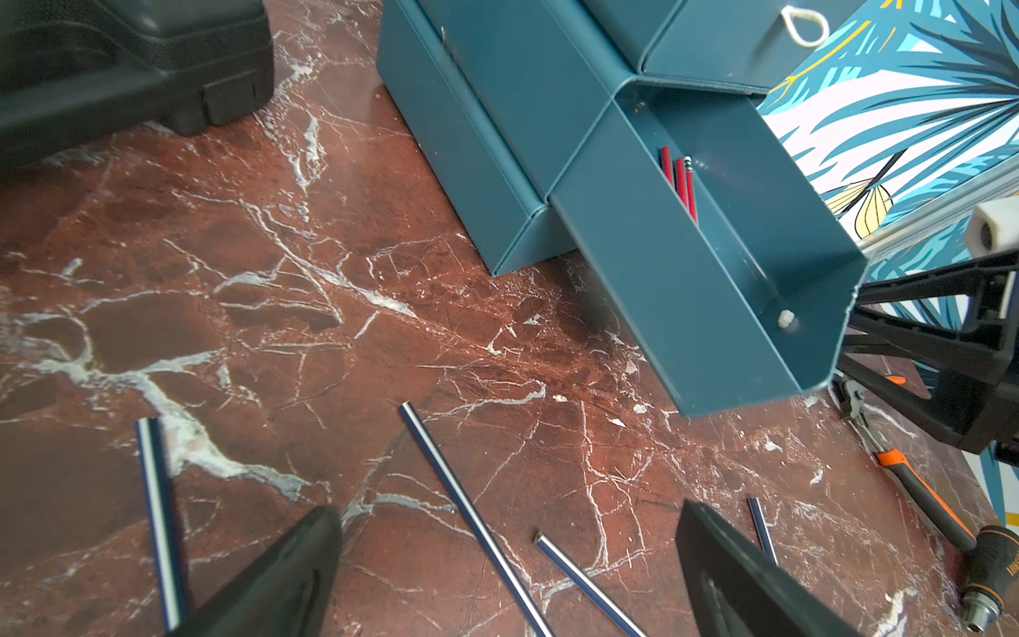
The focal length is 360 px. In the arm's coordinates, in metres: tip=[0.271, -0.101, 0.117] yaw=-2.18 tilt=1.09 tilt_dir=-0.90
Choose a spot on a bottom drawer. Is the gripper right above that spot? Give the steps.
Bottom drawer: at (702, 284)
Where the gripper would land: (406, 532)
Offset right in the image ≈ 0.083 m
Offset up in the image ≈ 0.085 m
Image right, in the arm's axes = (cos(yaw), sin(yaw)) = (cos(-2.18), sin(-2.18)) = (-0.572, -0.820)
Image up, in the arm's axes = (-sin(yaw), cos(yaw)) = (0.820, -0.572)
Move = offset right × image right + offset up × image up = 0.083 × (-0.572, -0.820) + 0.085 × (0.820, -0.572) = (0.022, -0.117) m
Target = tip + move = (0.271, -0.101) + (0.022, -0.117) = (0.293, -0.218) m
Distance to move = √(0.022² + (-0.117)²) = 0.119 m
Lined up (within 0.02 m)? 0.119 ≥ 0.02, so no
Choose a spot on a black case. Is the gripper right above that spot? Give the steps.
Black case: at (104, 65)
Where the gripper would land: (406, 532)
Offset right in the image ≈ -0.184 m
Offset up in the image ≈ 0.187 m
Image right, in the arm's axes = (cos(yaw), sin(yaw)) = (cos(-2.18), sin(-2.18)) = (-0.572, -0.820)
Image up, in the arm's axes = (-sin(yaw), cos(yaw)) = (0.820, -0.572)
Move = offset right × image right + offset up × image up = -0.184 × (-0.572, -0.820) + 0.187 × (0.820, -0.572) = (0.259, 0.044) m
Target = tip + move = (0.271, -0.101) + (0.259, 0.044) = (0.530, -0.057) m
Distance to move = √(0.259² + 0.044²) = 0.263 m
Lined up (within 0.02 m)? 0.263 ≥ 0.02, so no
